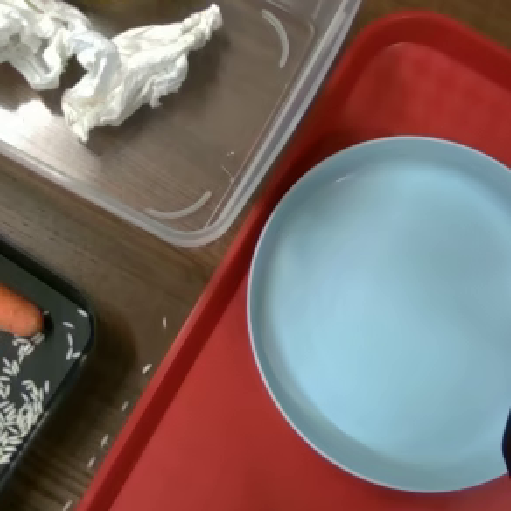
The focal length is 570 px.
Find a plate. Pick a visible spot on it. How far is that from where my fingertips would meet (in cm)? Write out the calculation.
Where the fingertips would meet: at (229, 420), depth ≈ 9.5 cm
Plate: at (415, 254), depth ≈ 32.3 cm
Ahead = object depth − fingertip depth = 32.3 − 9.5 = 22.8 cm
Right of the fingertips ≈ 10.4 cm
Down from the fingertips ≈ -1.4 cm
Total distance = √(ahead² + right² + down²) = √(22.8² + 10.4² + (-1.4)²) = 25.1 cm
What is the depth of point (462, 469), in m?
0.290
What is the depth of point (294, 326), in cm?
31.0
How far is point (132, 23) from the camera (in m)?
0.340
